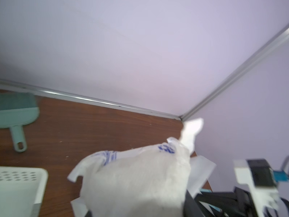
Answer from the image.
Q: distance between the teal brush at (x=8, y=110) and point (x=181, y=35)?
59.1cm
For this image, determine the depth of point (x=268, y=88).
53.9cm
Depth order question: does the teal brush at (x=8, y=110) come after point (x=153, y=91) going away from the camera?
No
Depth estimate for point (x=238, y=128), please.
60.2cm
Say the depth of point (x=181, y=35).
44.2cm
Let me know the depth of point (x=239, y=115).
61.2cm
